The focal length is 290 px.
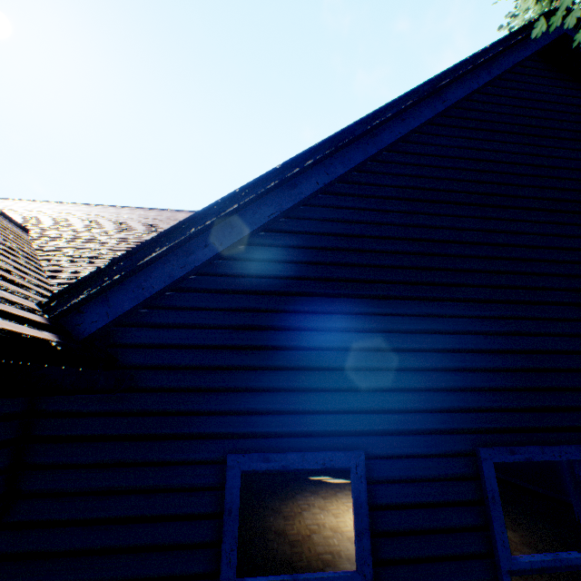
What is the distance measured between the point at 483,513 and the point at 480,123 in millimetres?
4151

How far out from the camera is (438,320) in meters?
2.72

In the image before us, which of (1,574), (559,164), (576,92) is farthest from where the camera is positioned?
(576,92)

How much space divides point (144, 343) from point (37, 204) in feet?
25.9

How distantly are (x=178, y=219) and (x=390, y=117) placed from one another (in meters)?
5.57

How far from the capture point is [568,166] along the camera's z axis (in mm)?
3588

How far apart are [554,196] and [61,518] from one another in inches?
217

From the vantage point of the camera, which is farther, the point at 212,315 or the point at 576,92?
the point at 576,92

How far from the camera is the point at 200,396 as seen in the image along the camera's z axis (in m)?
2.26

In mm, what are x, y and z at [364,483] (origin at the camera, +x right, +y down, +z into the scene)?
(553, 1441, 2170)

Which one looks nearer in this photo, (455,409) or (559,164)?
(455,409)

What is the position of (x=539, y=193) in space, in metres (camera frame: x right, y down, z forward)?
(2.90, -1.13, 3.38)

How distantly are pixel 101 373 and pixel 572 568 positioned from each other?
11.9 feet

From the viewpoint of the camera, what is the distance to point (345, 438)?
90.4 inches

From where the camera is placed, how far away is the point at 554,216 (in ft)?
10.8

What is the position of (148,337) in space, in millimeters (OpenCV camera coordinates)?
(-1151, 379, 2354)

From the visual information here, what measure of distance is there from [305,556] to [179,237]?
648cm

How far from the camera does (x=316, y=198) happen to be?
2.99 meters

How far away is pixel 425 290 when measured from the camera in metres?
2.81

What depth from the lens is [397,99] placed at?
2.88m

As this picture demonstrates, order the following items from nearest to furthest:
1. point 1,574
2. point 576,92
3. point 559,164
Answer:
point 1,574 < point 559,164 < point 576,92

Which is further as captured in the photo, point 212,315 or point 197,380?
point 212,315

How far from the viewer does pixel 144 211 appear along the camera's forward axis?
792cm
